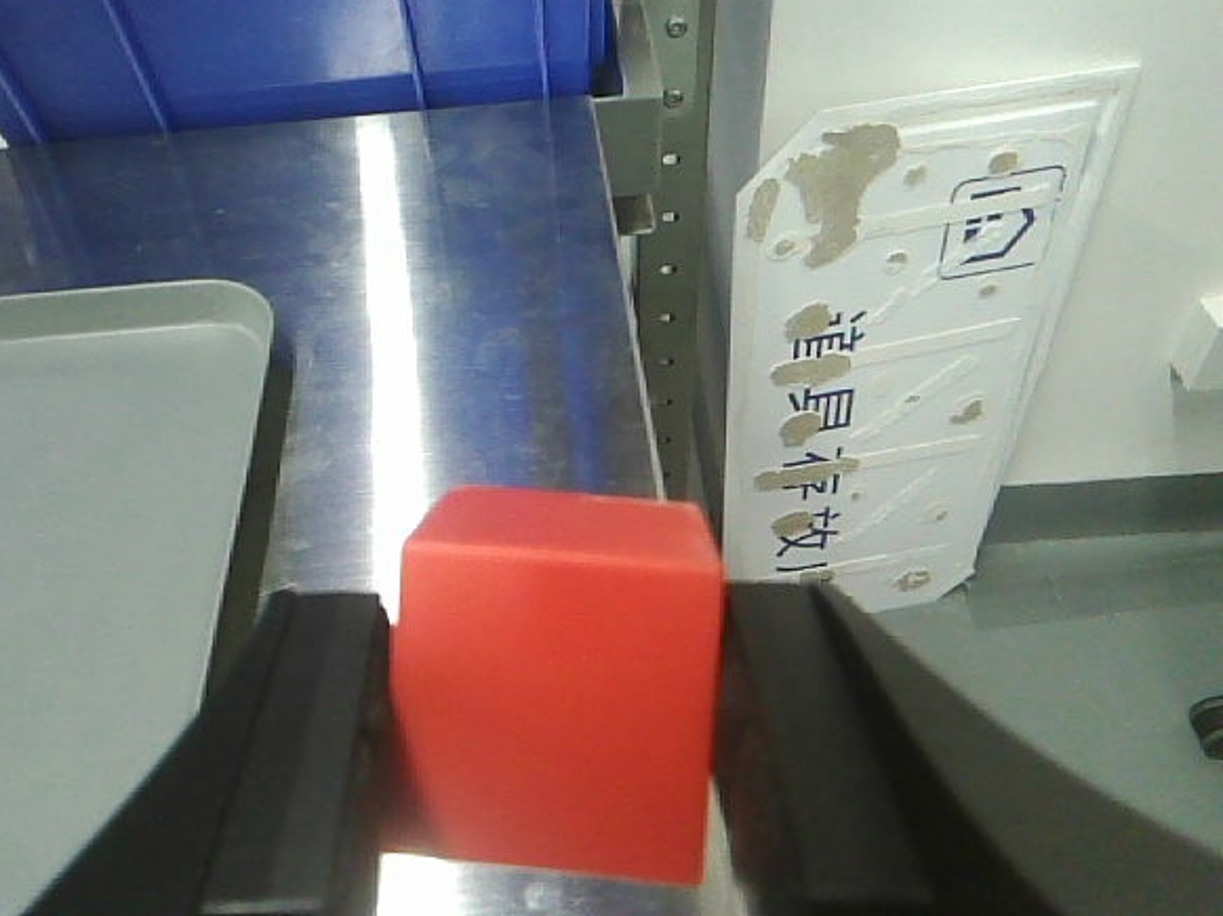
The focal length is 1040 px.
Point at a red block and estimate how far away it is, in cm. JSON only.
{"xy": [556, 658], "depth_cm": 9.7}
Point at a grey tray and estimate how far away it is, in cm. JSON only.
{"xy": [66, 436], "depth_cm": 37.2}
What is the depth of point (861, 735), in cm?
8.4
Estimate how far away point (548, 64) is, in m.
0.52
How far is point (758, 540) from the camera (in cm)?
108.6
